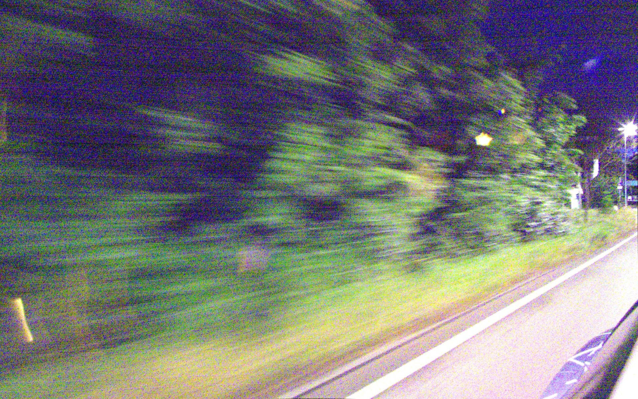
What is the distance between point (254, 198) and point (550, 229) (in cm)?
933

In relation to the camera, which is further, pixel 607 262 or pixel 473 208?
pixel 607 262

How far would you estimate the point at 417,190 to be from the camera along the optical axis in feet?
23.0

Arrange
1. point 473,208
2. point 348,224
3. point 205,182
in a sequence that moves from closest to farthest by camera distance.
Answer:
point 205,182, point 348,224, point 473,208

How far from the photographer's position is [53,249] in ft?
7.95

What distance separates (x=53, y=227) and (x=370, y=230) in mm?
3999

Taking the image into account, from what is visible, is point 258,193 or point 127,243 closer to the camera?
point 127,243

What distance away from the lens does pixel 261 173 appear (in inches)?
206

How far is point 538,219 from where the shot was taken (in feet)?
32.9

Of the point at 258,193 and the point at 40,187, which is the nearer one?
the point at 40,187

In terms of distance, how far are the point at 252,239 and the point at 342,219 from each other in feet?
4.35

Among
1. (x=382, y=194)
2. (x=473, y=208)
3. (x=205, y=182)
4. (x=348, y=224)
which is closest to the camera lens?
(x=205, y=182)

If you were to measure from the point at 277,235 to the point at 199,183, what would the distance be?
56.8 inches

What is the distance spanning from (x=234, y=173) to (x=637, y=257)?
10012 mm

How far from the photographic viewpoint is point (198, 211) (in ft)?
17.1

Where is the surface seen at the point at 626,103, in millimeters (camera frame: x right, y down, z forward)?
(38078, -10860, 40221)

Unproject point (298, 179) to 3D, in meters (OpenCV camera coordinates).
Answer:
(-0.22, -0.21, 4.58)

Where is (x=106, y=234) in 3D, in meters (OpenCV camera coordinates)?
(-2.10, 0.38, 3.33)

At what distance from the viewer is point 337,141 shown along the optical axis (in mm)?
6672

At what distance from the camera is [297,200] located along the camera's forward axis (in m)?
4.94

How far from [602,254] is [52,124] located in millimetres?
12413

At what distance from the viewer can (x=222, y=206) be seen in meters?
4.56

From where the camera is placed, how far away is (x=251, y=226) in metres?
4.52
